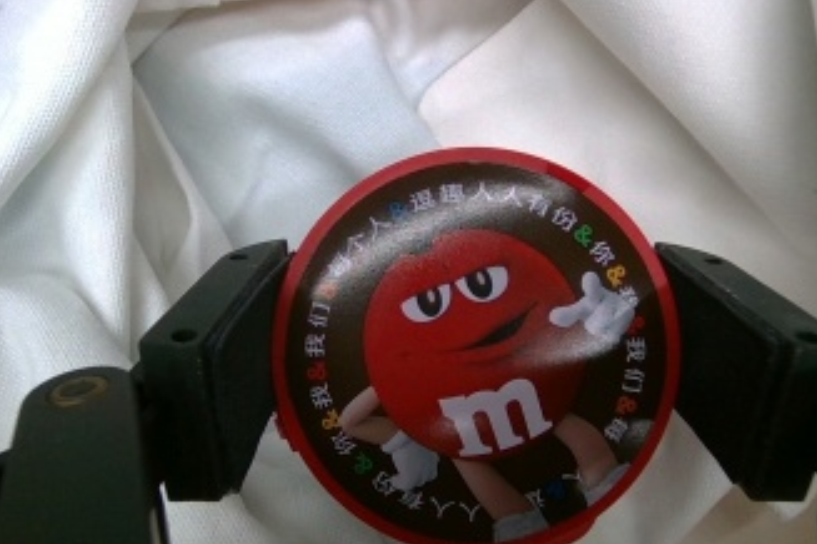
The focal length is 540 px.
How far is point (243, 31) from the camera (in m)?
0.167
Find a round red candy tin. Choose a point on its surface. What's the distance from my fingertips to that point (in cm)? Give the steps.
Where the fingertips would meet: at (483, 289), depth: about 11.2 cm
Round red candy tin: at (475, 335), depth: about 7.5 cm
Ahead = object depth - fingertip depth = 7.5 - 11.2 = -3.7 cm
Right of the fingertips: about -0.4 cm
Down from the fingertips: about 0.6 cm
Distance = sqrt(ahead^2 + right^2 + down^2) = sqrt((-3.7)^2 + (-0.4)^2 + 0.6^2) = 3.8 cm
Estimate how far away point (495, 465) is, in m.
0.074
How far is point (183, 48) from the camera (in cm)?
16.8
